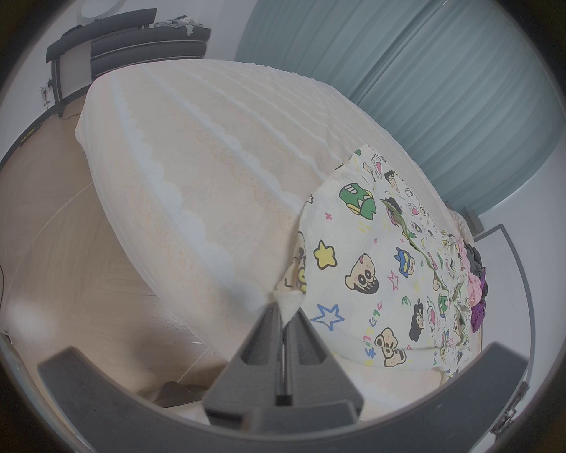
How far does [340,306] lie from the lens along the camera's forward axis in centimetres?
10.4

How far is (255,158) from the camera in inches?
5.64

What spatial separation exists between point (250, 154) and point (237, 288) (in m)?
0.123

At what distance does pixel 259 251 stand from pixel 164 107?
0.208m

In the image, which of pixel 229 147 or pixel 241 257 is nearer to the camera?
pixel 241 257

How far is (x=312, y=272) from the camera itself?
10.5cm

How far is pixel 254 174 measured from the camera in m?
0.132

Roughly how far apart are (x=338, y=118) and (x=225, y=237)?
48.6 cm

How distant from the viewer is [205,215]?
0.099 m

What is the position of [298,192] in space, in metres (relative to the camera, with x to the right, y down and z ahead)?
(0.016, -0.032, 0.145)

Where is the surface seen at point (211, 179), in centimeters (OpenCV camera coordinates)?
(-5.6, -3.7, 11.2)

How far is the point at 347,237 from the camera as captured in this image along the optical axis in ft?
0.429

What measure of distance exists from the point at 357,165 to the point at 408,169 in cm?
59.0

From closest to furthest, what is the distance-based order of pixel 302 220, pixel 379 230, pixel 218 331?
pixel 218 331 → pixel 302 220 → pixel 379 230

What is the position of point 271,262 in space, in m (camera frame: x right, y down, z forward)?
(-0.007, 0.024, 0.102)

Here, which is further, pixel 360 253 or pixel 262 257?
pixel 360 253

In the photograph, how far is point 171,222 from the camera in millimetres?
90

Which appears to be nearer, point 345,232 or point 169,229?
point 169,229

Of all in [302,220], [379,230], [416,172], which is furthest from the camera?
[416,172]

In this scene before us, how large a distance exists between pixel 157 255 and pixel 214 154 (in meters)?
0.097

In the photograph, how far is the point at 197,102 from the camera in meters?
0.156

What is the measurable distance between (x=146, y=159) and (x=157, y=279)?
0.325 ft

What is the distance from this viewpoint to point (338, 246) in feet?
0.405
